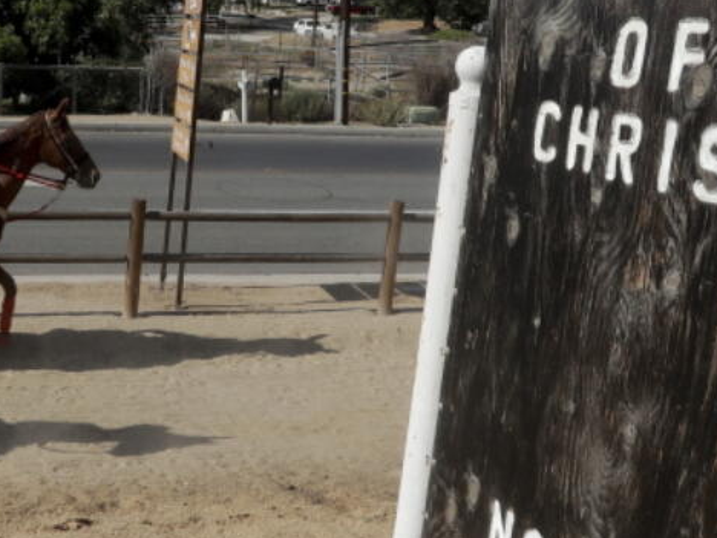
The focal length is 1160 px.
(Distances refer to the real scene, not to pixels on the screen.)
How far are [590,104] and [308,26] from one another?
78.1 metres

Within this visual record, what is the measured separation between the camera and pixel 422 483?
4018mm

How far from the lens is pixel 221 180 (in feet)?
68.5

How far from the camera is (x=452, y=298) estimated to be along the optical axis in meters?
3.79

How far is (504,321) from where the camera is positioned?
11.2ft

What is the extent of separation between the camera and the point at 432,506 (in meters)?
3.91

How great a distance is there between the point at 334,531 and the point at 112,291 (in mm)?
5651

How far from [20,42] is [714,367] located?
32.5m

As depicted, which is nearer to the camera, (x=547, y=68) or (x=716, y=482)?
(x=716, y=482)

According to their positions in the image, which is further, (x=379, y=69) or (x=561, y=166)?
(x=379, y=69)

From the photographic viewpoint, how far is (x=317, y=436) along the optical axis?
782 cm

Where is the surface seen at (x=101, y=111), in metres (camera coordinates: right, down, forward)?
(-7.27, -4.47, 32.31)

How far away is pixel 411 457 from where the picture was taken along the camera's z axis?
13.3 ft

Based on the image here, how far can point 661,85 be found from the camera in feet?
9.09

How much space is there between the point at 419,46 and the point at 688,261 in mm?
59336

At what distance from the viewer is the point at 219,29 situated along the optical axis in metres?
77.3

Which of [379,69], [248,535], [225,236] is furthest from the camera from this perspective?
[379,69]

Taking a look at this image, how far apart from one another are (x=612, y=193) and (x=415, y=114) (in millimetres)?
32975

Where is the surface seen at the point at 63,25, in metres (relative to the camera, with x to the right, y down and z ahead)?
(-8.55, -7.07, 32.91)

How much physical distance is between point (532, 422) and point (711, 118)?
1025mm

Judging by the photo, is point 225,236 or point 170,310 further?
point 225,236

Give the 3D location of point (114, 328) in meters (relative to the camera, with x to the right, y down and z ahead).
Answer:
(-2.12, 0.52, 9.96)

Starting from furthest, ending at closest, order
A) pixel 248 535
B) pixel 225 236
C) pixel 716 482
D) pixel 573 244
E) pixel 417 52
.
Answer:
pixel 417 52, pixel 225 236, pixel 248 535, pixel 573 244, pixel 716 482
